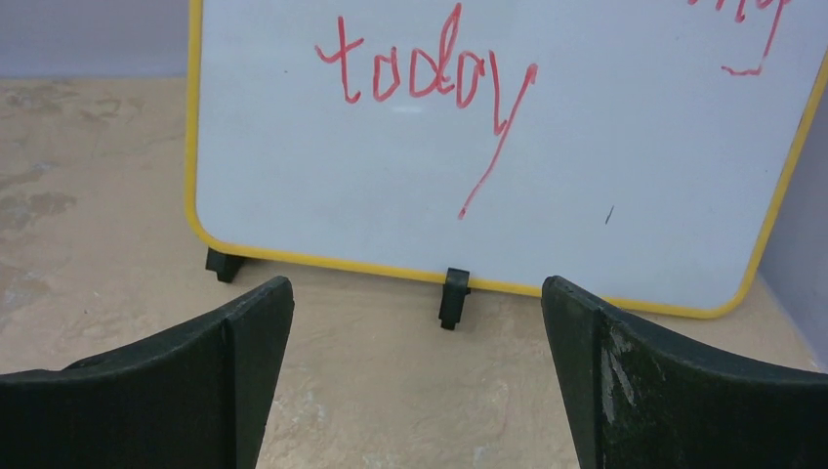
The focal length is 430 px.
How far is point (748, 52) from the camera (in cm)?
23.0
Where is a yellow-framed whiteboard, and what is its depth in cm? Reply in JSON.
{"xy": [488, 147], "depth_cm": 23.8}
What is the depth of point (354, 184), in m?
0.240
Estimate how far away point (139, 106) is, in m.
0.405
